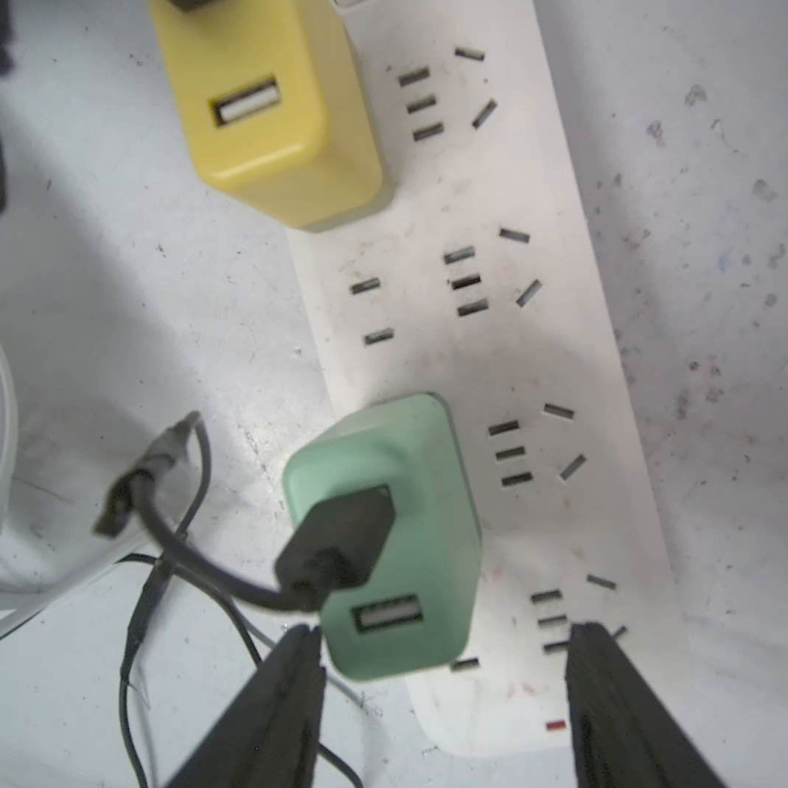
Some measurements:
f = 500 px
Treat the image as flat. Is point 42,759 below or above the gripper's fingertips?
Below.
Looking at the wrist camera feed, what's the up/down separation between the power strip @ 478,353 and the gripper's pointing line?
Up: 3.1 centimetres.
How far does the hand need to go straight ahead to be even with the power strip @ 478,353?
6.0 centimetres.
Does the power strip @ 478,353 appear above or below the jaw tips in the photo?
Above.
